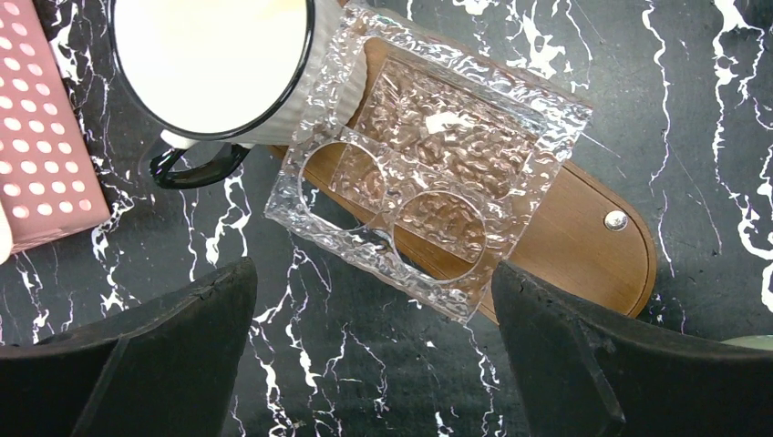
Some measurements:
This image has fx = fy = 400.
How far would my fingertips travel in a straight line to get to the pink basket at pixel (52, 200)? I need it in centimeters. 25.6 cm
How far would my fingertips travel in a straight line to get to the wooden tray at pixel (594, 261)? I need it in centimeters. 14.4 cm
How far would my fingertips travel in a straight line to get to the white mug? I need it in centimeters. 10.1 cm
